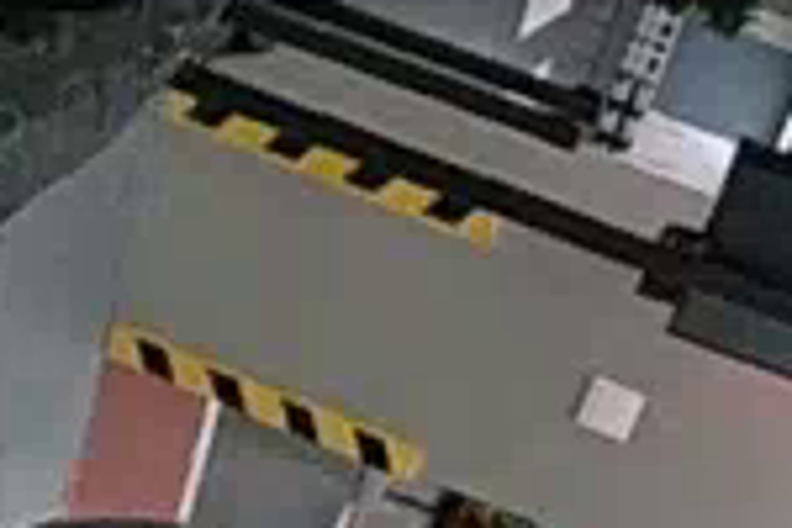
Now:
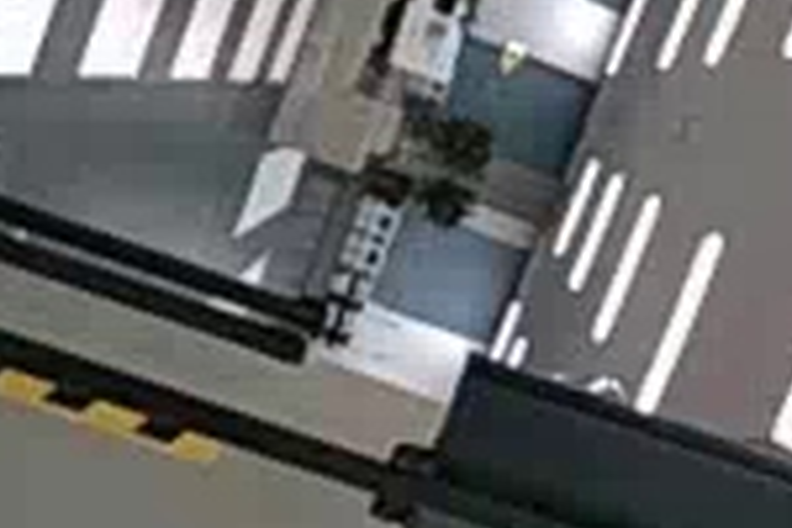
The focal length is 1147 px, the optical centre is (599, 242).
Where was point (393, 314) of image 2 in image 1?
[674, 122]
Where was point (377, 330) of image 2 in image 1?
[658, 137]
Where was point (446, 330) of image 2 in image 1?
[725, 138]
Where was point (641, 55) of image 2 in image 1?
out of view
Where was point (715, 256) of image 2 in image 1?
out of view
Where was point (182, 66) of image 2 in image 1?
out of view
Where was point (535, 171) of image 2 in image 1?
out of view
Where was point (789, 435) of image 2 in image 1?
out of view
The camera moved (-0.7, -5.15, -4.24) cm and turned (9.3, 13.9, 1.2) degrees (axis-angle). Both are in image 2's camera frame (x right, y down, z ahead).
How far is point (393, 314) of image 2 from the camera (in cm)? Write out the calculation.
Same point in image 1: (674, 122)
Lens distortion: small
With the camera's turn undone = (674, 122) rotated by (-9.3, -13.9, -1.2) degrees = (393, 311)
Disparity in y = 311 - 314 = -3 px, too small to triangulate
Depth ≈ 993.1 cm
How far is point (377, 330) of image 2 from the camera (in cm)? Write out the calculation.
Same point in image 1: (658, 137)
Lens distortion: small
With the camera's turn undone = (658, 137) rotated by (-9.3, -13.9, -1.2) degrees = (376, 326)
Disparity in y = 326 - 330 = -4 px, too small to triangulate
Depth ≈ 972.2 cm
